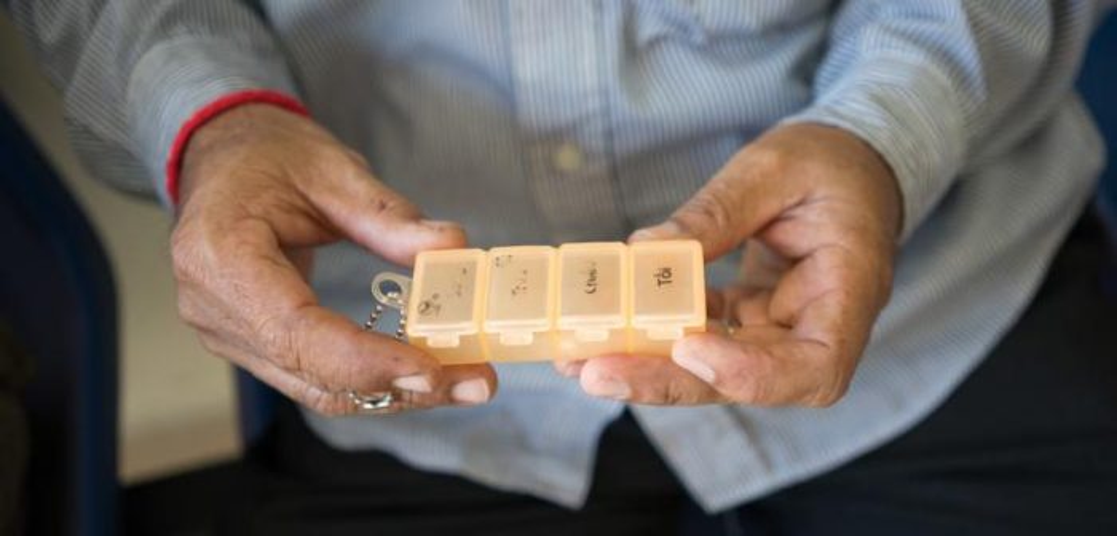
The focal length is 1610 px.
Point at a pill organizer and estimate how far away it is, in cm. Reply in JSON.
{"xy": [551, 302], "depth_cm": 63.8}
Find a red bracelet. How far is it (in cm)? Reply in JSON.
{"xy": [213, 114], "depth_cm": 74.0}
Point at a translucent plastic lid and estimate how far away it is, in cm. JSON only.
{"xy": [592, 287], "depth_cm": 64.2}
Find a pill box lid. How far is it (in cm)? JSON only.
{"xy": [447, 292], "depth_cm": 64.7}
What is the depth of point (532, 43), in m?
0.76
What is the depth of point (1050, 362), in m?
0.82
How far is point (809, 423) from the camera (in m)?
0.81
